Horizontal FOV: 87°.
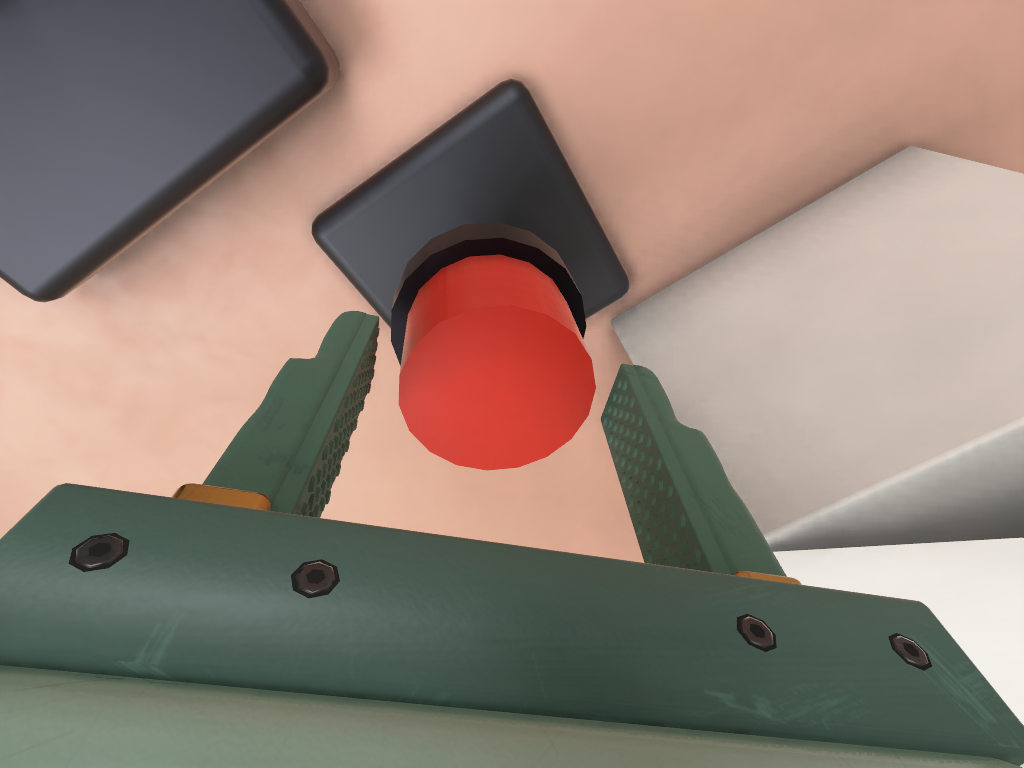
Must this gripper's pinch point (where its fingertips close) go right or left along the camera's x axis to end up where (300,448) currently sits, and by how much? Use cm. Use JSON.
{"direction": "left", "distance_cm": 3.2}

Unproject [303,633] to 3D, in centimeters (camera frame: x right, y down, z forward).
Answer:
(-2.0, 2.4, 5.1)

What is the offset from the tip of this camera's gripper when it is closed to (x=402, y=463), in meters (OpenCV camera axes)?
(-0.054, 0.046, 0.134)

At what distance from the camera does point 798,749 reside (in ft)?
0.173

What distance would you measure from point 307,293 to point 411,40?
0.105m

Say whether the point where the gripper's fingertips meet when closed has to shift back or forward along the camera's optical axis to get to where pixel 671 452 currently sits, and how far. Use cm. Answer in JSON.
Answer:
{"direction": "back", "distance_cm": 3.5}

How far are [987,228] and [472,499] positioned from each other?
247 millimetres

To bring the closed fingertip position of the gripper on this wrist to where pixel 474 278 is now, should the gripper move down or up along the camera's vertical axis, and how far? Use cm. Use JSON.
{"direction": "up", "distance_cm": 2.4}

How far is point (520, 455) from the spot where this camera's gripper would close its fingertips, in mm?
25

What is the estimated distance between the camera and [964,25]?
20.0 cm

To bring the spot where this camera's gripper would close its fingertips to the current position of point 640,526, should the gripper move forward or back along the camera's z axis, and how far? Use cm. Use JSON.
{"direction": "back", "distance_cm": 3.3}

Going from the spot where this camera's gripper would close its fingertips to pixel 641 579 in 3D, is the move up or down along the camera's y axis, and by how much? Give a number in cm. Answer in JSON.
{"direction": "down", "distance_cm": 2.8}

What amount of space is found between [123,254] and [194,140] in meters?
0.076

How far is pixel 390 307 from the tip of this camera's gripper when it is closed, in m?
0.093

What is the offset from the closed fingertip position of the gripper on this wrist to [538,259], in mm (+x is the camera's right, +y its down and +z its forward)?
(12, -33, 7)

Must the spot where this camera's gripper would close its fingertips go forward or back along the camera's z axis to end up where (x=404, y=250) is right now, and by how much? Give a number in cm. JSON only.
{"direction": "forward", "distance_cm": 6.2}

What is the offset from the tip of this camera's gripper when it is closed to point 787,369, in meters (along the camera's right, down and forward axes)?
(0.092, -0.001, 0.019)

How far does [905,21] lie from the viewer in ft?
0.647

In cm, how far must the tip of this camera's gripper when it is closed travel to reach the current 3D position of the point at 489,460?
2.6

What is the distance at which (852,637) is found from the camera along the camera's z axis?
0.218 feet
